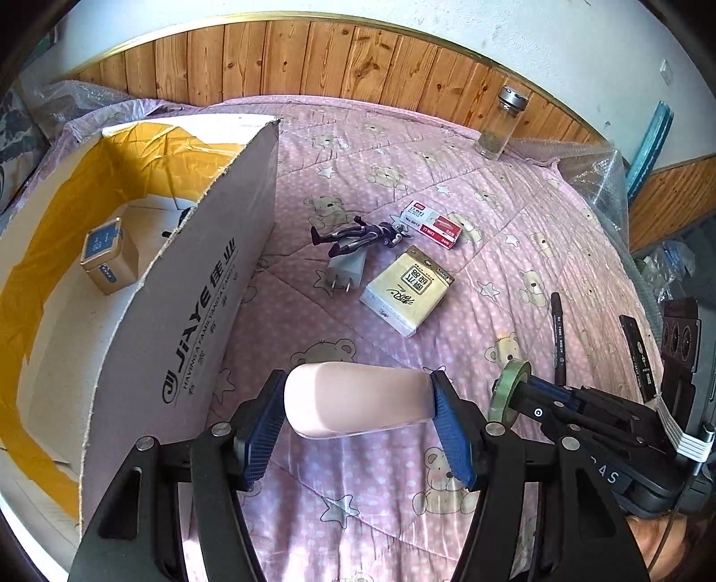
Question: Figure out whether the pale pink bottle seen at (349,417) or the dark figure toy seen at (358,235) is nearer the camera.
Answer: the pale pink bottle

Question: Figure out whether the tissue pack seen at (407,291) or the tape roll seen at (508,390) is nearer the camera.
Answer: the tape roll

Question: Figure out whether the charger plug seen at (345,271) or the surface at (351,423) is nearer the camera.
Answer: the surface at (351,423)

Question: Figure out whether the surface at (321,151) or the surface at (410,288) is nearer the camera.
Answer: the surface at (410,288)

